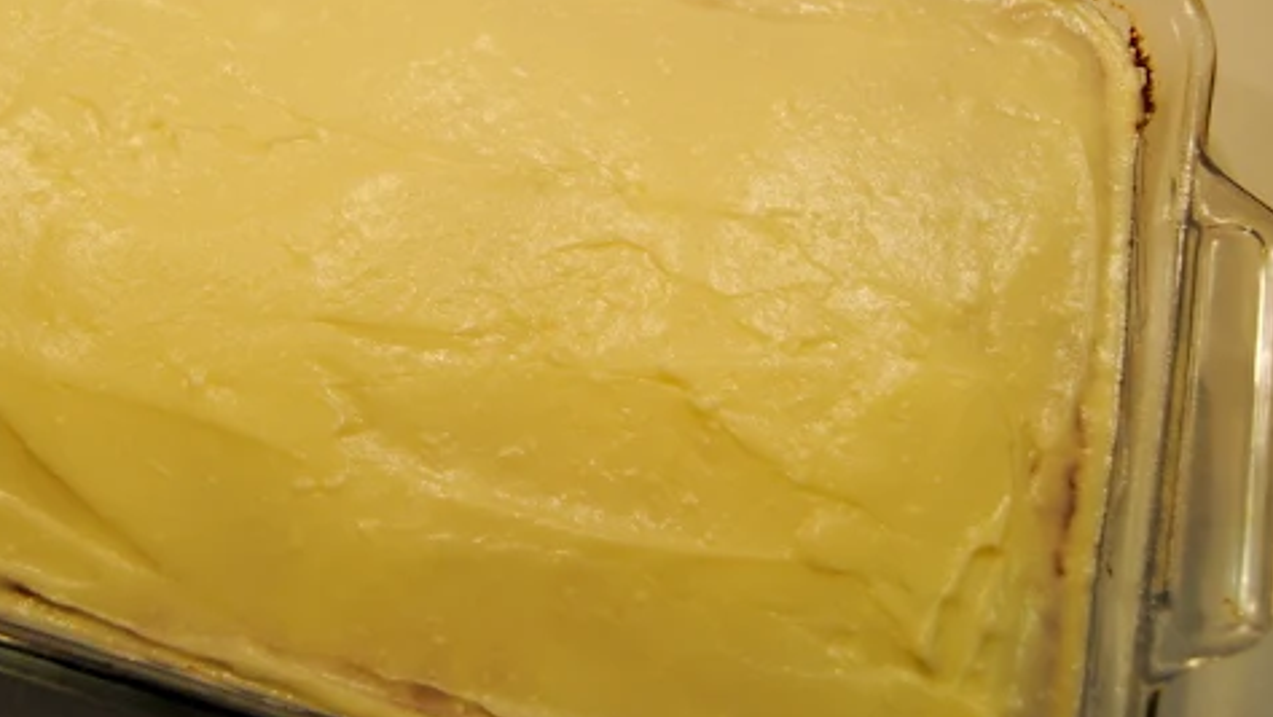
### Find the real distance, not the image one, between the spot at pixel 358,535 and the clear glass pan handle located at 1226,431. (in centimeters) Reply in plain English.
About 21 cm, straight-line.

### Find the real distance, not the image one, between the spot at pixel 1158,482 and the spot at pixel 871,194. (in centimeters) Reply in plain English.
About 9 cm, straight-line.

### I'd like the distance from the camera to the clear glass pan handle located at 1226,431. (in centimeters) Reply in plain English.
It's roughly 44 cm from the lens.

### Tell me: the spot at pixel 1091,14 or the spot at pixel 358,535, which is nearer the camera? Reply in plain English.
The spot at pixel 358,535, it seems.

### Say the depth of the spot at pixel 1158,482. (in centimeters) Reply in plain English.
That's 41 cm.

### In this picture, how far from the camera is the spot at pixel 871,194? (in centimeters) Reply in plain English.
43 cm, roughly.

